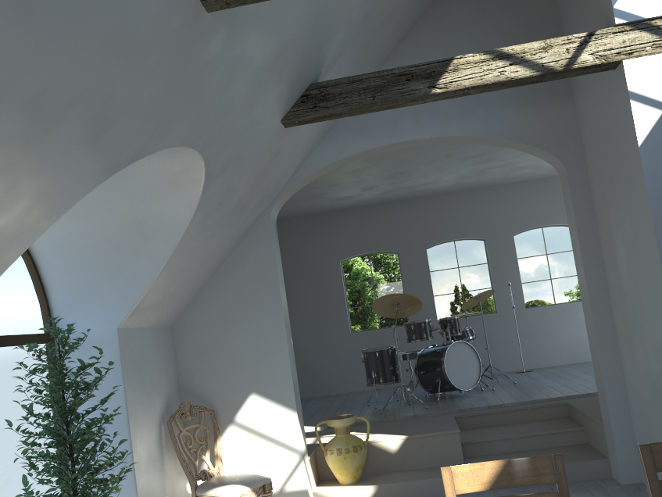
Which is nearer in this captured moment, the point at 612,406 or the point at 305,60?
the point at 305,60

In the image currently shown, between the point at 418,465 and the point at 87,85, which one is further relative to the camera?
the point at 418,465

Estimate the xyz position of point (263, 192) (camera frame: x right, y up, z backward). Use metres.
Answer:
(-0.57, 0.46, -5.76)

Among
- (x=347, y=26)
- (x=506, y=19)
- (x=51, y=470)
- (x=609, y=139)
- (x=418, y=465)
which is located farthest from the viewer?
(x=418, y=465)

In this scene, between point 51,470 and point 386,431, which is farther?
point 386,431

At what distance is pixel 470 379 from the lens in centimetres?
868

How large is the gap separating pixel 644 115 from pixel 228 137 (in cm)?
274

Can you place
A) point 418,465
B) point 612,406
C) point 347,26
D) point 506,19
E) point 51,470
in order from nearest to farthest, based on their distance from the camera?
point 51,470, point 347,26, point 612,406, point 506,19, point 418,465

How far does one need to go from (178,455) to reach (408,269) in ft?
20.6

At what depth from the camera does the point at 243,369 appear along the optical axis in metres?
6.08

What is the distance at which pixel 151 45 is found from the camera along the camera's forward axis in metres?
2.98

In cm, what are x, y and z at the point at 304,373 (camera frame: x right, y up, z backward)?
(-43, -202, -1116)

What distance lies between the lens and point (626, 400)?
5695mm

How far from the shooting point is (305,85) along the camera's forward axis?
4.90 meters

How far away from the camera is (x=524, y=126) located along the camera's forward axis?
6.00 meters

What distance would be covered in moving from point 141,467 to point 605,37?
445 cm

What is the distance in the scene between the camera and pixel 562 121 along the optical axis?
5.97 meters

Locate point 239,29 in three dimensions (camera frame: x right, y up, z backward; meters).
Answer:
(-0.46, 1.11, -3.53)

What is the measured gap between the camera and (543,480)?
2642 millimetres

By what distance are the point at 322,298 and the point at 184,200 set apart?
266 inches

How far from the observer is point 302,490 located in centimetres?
592

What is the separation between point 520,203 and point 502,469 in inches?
347

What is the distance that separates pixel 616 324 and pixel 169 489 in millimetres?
3876
